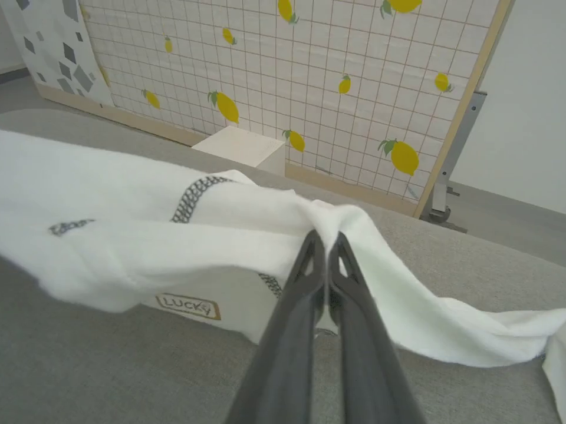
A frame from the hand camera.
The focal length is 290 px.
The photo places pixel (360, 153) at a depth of 33 in.
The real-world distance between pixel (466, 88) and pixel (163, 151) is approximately 26 in.
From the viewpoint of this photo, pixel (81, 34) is 44 in away.
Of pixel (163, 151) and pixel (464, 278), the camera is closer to pixel (464, 278).
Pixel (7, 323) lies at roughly 9 in from the camera.
